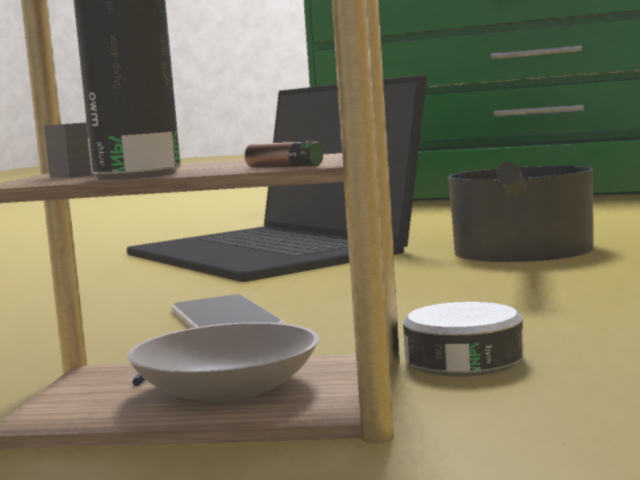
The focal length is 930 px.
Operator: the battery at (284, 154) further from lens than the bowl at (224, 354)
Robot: no
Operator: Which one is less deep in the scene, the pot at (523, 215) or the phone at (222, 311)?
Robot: the phone
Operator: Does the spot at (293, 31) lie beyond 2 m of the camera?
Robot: yes
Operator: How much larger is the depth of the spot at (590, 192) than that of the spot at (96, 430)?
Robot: about 0.527 m
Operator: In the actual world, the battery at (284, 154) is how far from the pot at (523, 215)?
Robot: about 0.566 m
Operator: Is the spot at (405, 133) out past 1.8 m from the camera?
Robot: no
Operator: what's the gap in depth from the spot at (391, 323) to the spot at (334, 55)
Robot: about 1.121 m
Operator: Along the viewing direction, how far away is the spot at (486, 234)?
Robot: about 1.069 m
